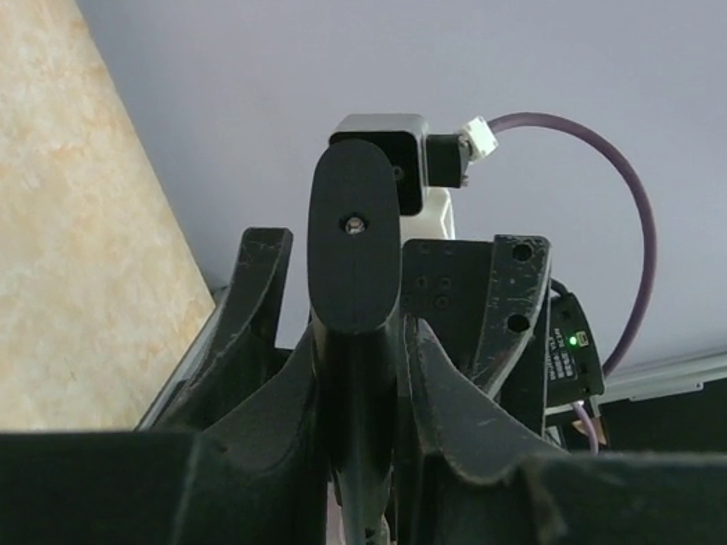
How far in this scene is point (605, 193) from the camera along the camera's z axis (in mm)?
755

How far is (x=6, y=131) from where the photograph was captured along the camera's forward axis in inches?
19.92

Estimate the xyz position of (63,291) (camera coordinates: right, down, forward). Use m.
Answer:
(-0.264, 0.017, 0.529)

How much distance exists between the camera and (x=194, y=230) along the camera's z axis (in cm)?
80.5

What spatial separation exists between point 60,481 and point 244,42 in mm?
749

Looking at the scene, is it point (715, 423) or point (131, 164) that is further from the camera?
point (715, 423)

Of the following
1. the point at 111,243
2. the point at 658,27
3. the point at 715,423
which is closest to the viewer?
the point at 111,243

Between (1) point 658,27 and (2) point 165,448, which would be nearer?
(2) point 165,448

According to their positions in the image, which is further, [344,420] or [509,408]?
[509,408]

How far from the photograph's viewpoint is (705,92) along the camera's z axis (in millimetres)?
690

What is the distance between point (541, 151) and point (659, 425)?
534 millimetres

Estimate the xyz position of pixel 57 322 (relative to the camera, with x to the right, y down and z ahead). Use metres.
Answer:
(-0.260, 0.042, 0.513)

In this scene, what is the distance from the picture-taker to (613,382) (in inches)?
34.56

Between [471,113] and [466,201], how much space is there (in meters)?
0.114

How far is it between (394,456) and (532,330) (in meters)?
0.110

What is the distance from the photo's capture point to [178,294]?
718 mm

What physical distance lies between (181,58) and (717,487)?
30.91 inches

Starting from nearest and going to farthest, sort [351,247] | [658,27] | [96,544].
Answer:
[96,544]
[351,247]
[658,27]

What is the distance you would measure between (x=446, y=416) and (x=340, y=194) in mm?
39

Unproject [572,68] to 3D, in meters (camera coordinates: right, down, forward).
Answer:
(0.246, -0.240, 0.692)

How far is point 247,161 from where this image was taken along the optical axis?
777 millimetres

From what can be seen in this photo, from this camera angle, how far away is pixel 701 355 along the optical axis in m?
0.844

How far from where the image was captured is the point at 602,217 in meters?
0.769
